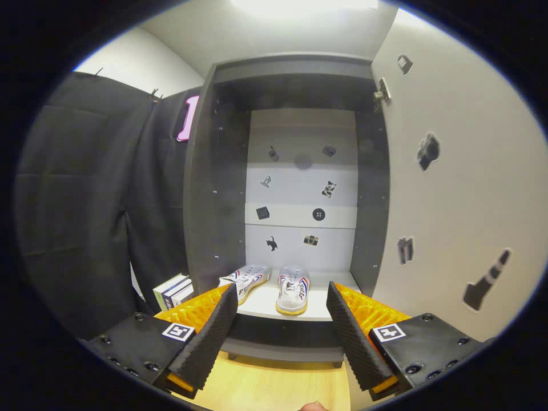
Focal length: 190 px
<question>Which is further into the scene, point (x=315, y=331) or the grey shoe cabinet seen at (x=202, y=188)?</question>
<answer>point (x=315, y=331)</answer>
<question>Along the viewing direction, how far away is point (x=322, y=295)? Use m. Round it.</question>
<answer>0.38</answer>
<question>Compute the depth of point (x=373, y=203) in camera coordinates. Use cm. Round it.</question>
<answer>38</answer>
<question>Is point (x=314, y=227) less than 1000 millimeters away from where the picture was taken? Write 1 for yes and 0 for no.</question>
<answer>1</answer>
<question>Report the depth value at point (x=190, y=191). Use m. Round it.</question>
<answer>0.31</answer>
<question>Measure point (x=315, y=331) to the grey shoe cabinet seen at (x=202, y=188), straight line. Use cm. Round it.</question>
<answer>53</answer>
